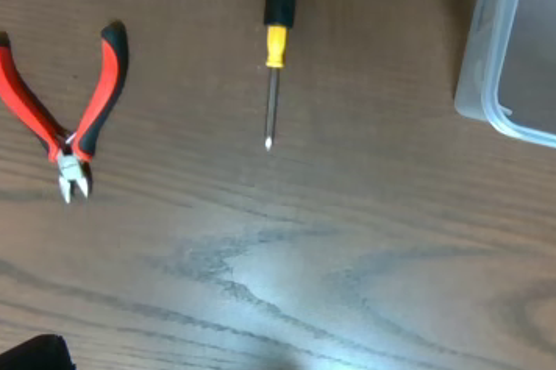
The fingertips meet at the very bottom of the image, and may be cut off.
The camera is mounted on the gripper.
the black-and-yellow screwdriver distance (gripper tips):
25 cm
